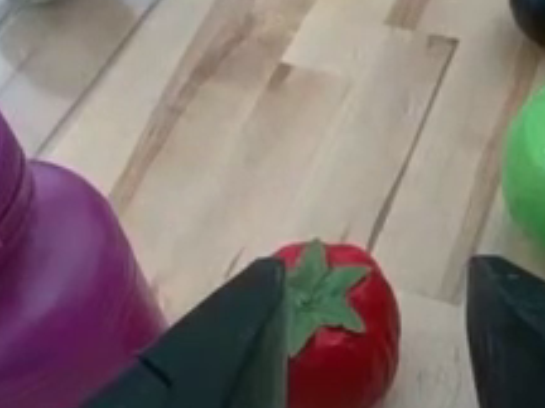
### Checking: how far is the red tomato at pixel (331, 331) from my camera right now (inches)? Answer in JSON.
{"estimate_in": 10.9}

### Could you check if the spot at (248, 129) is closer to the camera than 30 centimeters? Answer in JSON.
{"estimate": false}

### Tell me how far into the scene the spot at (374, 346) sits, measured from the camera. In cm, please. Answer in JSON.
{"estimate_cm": 28.3}

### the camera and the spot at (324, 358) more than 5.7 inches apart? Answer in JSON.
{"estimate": true}

